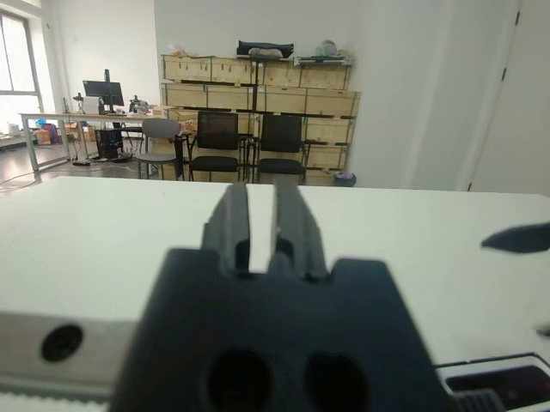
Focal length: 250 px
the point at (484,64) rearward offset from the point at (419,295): 5 ft
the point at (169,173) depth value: 8 ft
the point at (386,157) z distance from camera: 7 ft
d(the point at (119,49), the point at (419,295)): 14 ft
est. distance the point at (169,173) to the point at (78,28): 9 ft
